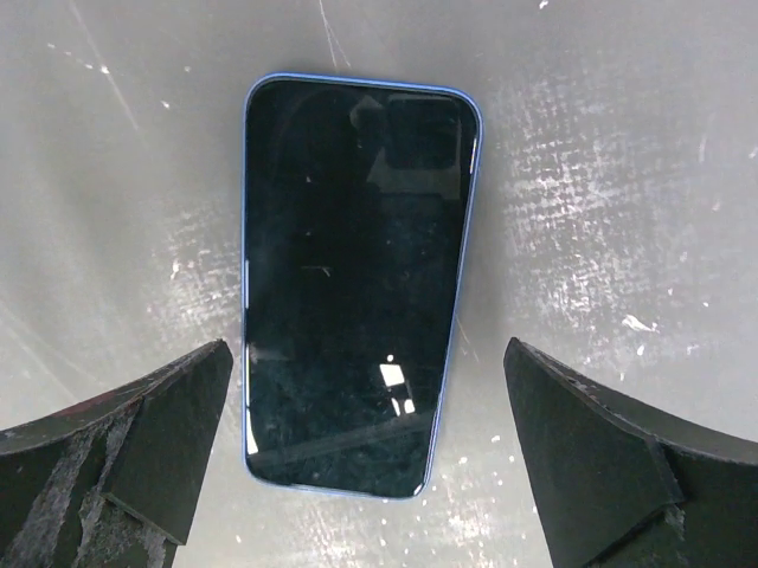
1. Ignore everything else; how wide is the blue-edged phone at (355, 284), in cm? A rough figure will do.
7 cm
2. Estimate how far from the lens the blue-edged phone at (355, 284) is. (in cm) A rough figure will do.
15 cm
